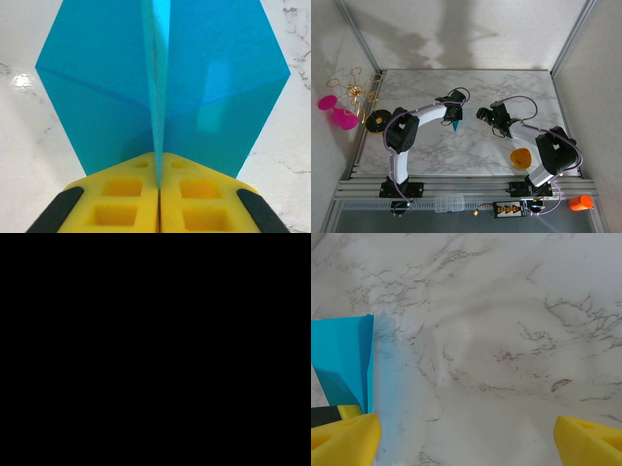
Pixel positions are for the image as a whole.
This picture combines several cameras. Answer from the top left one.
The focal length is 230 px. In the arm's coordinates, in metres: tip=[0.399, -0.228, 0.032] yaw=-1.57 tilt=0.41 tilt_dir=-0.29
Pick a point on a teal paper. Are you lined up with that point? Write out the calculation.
Teal paper: at (205, 71)
Where the gripper would land: (155, 147)
Offset right in the image ~ 0.020 m
Offset up in the image ~ 0.038 m
Image right, in the arm's axes = (cos(yaw), sin(yaw)) = (cos(-1.57), sin(-1.57)) = (0.001, -1.000)
Image up, in the arm's axes = (-sin(yaw), cos(yaw)) = (1.000, 0.001)
Move = offset right * image right + offset up * image up = 0.020 * (0.001, -1.000) + 0.038 * (1.000, 0.001) = (0.038, -0.020) m
New position = tip + move = (0.399, -0.228) + (0.038, -0.020) = (0.437, -0.248) m
Distance to move = sqrt(0.038**2 + (-0.020)**2) = 0.043 m
Lined up (within 0.02 m)? 0.043 >= 0.02, so no
